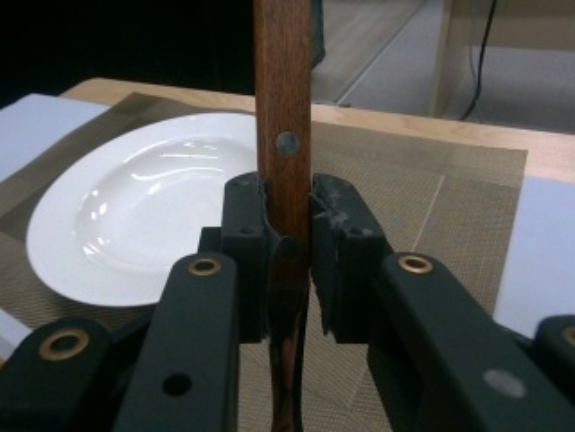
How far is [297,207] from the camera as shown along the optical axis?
0.311ft

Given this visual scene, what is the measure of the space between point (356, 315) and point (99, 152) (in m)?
0.326

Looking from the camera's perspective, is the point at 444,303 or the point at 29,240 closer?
the point at 444,303

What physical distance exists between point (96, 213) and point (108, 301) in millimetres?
116

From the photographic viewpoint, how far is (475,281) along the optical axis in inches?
9.62

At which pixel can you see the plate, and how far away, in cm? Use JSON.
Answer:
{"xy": [137, 216], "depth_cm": 31.5}

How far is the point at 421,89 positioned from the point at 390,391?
187.6 centimetres

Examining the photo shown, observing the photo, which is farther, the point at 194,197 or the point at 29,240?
the point at 194,197

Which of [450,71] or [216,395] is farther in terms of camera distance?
[450,71]

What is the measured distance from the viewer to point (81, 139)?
43.5 cm

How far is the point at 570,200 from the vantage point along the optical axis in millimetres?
285

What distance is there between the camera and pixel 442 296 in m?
0.066

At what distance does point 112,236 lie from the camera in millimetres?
296

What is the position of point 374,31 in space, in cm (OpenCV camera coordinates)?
(52.0, -110.9, 238.5)

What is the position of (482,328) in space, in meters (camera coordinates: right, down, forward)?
(0.028, 0.016, 0.059)

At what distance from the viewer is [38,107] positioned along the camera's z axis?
0.521 meters

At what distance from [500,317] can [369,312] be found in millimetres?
179

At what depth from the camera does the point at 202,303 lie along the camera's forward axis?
0.203 feet
